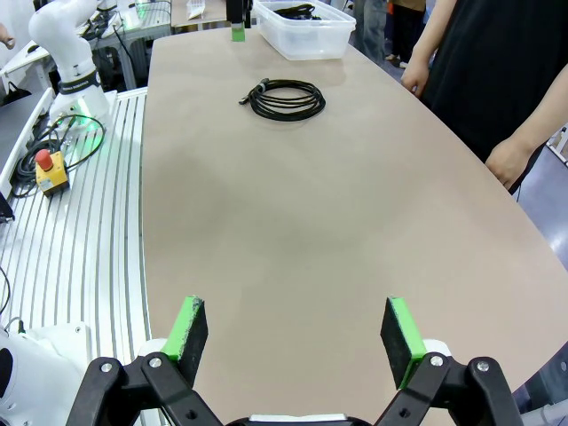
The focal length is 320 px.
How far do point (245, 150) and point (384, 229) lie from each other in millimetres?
252

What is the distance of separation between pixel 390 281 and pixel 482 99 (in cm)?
54.3

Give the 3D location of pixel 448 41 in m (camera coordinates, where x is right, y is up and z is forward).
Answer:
(0.415, 0.455, 0.646)

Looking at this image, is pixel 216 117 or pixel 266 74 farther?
pixel 266 74

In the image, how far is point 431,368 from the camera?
0.083 m

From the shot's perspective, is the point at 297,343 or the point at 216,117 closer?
the point at 297,343

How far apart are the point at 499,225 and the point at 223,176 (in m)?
0.440

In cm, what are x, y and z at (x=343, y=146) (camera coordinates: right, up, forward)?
(10.0, 12.6, 52.7)

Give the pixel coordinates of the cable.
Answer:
(306, 107)

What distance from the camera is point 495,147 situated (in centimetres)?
62.5

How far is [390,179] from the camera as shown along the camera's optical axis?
48.1 centimetres

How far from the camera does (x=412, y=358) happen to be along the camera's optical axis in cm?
9.3

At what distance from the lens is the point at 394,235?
0.411 m

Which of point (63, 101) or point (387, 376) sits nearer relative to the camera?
point (387, 376)

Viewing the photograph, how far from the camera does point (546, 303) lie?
1.118 feet

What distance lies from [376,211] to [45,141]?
882 mm

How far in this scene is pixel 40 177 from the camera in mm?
583

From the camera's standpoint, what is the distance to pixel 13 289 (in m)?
0.463
